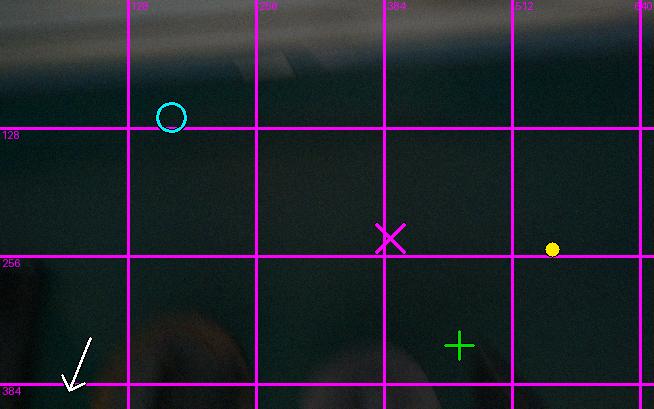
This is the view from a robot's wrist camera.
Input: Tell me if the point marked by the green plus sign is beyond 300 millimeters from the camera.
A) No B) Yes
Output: A
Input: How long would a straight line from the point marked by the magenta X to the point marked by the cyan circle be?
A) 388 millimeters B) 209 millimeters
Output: B
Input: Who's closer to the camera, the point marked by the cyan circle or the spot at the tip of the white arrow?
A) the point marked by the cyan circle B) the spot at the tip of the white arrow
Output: B
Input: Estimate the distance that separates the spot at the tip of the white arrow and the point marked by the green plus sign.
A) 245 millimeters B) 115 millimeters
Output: A
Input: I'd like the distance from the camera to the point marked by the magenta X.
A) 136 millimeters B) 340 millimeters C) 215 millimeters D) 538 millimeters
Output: C
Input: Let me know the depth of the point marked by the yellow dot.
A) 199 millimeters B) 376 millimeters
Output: A
